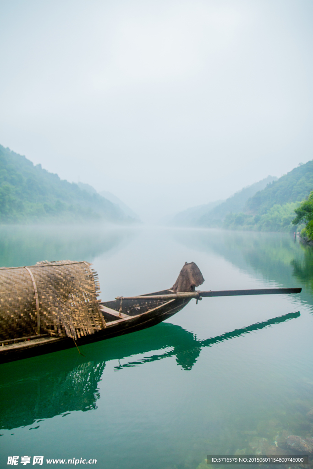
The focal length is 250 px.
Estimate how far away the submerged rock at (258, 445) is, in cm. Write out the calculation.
Edges: (248, 445), (269, 445)
Real size ≈ 28.3 cm
Size in pixels = 269 − 248 = 21 px
Depth = focal length × real size ÷ size in pixels = 250 × 28.3 ÷ 21 = 336.9 cm
